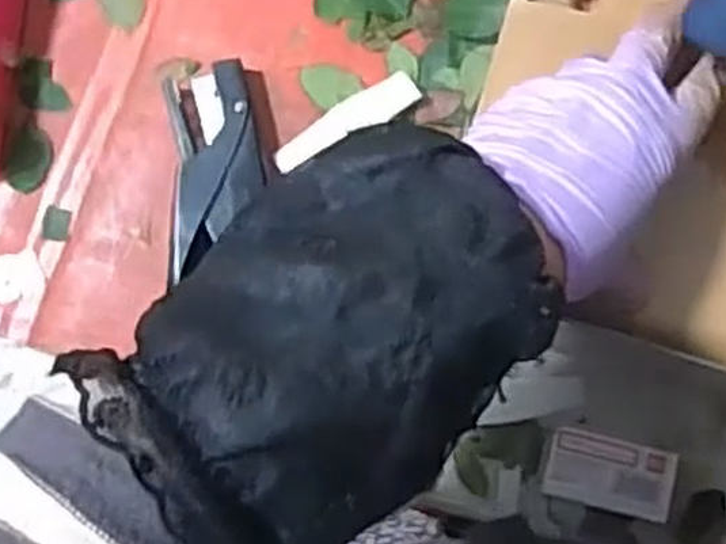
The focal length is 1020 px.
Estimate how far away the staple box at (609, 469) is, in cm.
54.7
